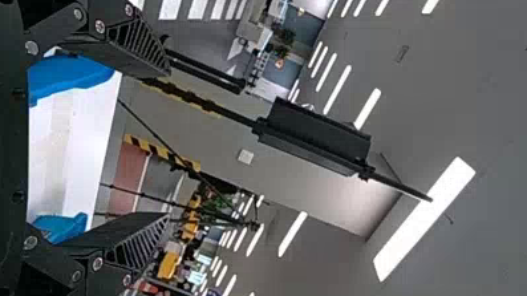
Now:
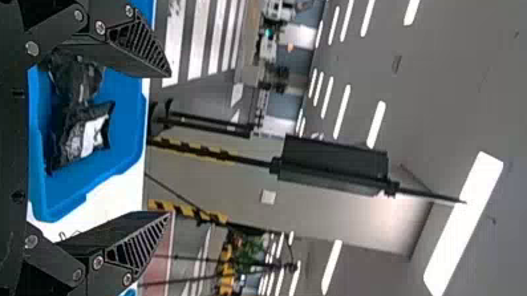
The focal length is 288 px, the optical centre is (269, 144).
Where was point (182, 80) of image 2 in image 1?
[182, 17]
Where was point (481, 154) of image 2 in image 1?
[457, 159]
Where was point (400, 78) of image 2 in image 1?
[402, 68]
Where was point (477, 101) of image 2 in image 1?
[469, 107]
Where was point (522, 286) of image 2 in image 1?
[457, 282]
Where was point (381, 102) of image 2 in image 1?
[377, 90]
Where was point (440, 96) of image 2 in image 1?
[435, 94]
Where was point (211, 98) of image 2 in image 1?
[209, 45]
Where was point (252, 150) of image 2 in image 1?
[239, 107]
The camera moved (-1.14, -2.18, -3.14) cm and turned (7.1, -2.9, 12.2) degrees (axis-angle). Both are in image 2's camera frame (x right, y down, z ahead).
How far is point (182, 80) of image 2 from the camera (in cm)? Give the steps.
Same point in image 1: (182, 17)
Lens distortion: small
Corrected for the turn = (182, 17) rotated by (-7.1, 2.9, -12.2) degrees = (181, 77)
Parallax in y = 77 - 80 = -3 px, too small to triangulate
Estimated depth ≈ 319.3 cm
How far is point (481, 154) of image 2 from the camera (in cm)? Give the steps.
Same point in image 1: (457, 159)
Lens distortion: small
Corrected for the turn = (457, 159) rotated by (-7.1, 2.9, -12.2) degrees = (482, 152)
Parallax in y = 152 - 154 = -2 px, too small to triangulate
Estimated depth ≈ 221.0 cm
